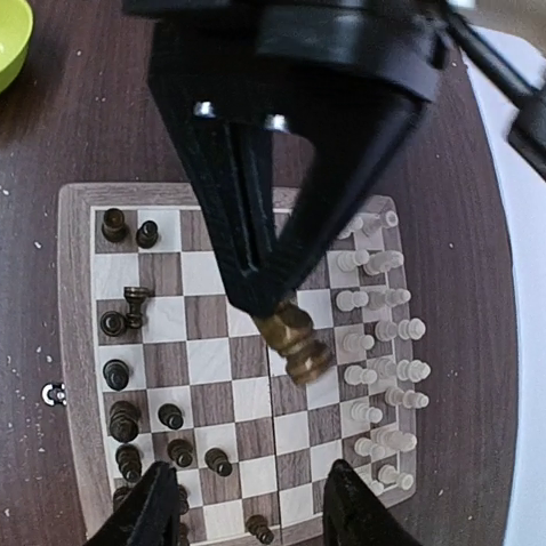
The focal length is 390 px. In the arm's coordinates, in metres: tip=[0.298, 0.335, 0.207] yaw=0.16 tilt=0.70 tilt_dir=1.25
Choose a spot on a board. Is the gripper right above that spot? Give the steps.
Board: at (199, 356)
Spot straight below the gripper: (159, 401)
Error right in the picture ≈ 0.027 m
Error up in the picture ≈ 0.031 m
Picture right, in the arm's axes = (cos(yaw), sin(yaw)) = (cos(0.16), sin(0.16)) = (0.987, 0.159)
Picture up, in the arm's axes = (-sin(yaw), cos(yaw)) = (-0.159, 0.987)
Move = error right × picture right + error up × picture up = 0.027 × (0.987, 0.159) + 0.031 × (-0.159, 0.987) = (0.022, 0.035) m
New position = tip + move = (0.298, 0.335) + (0.022, 0.035) = (0.320, 0.370) m
Distance to move = √(0.022² + 0.035²) = 0.041 m
Lined up (within 0.02 m)? 0.041 ≥ 0.02, so no
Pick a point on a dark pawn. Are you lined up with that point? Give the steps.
Dark pawn: at (115, 229)
Spot straight below the gripper: (159, 401)
Error right in the picture ≈ -0.033 m
Error up in the picture ≈ 0.109 m
Picture right, in the arm's axes = (cos(yaw), sin(yaw)) = (cos(0.16), sin(0.16)) = (0.987, 0.159)
Picture up, in the arm's axes = (-sin(yaw), cos(yaw)) = (-0.159, 0.987)
Move = error right × picture right + error up × picture up = -0.033 × (0.987, 0.159) + 0.109 × (-0.159, 0.987) = (-0.050, 0.102) m
New position = tip + move = (0.298, 0.335) + (-0.050, 0.102) = (0.248, 0.437) m
Distance to move = √((-0.050)² + 0.102²) = 0.114 m
Lined up (within 0.02 m)? 0.114 ≥ 0.02, so no
